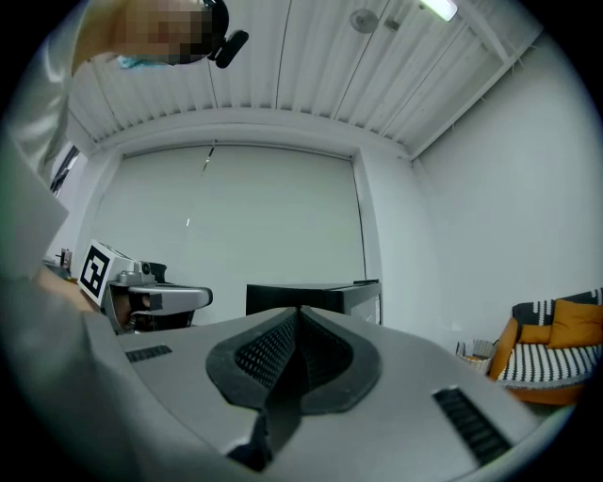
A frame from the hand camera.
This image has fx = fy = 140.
### Which one is less deep in the scene, the fridge seen at (316,297) or the spot at (368,178)?
A) the fridge seen at (316,297)
B) the spot at (368,178)
A) the fridge seen at (316,297)

### From where this photo was taken, how far away is the spot at (397,200)?
A) 2 ft
B) 1 ft
C) 3 ft
D) 5 ft
D) 5 ft

### Need depth of the spot at (360,260) from the camera.
A) 37 ft
B) 5 ft
C) 9 ft
D) 18 ft
B) 5 ft

### The spot at (173,225) — depth?
A) 7 ft
B) 4 ft
B) 4 ft

### Tell me if the spot at (227,313) is beyond 2 ft from the camera.
A) Yes
B) No
A) Yes

### Which of the spot at (293,271) or the spot at (406,136) is the shorter distance from the camera?
A) the spot at (293,271)
B) the spot at (406,136)
A) the spot at (293,271)

### Report the point-to-point distance between the spot at (368,178) and the fridge seen at (316,297).
A) 3 ft
B) 20 ft
C) 5 ft
D) 10 ft
C) 5 ft

